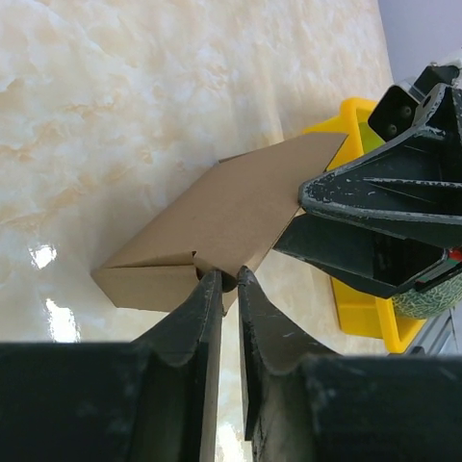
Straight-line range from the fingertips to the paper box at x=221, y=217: 5cm.
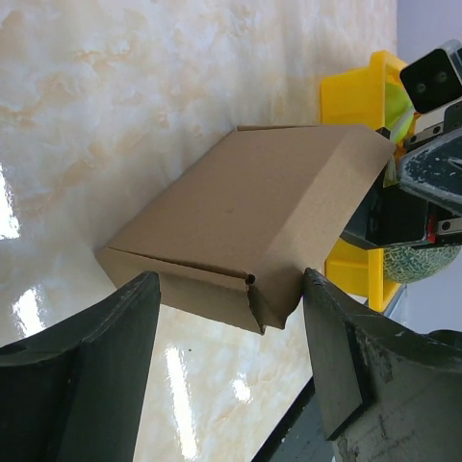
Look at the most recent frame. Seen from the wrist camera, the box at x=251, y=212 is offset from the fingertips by 1cm right.
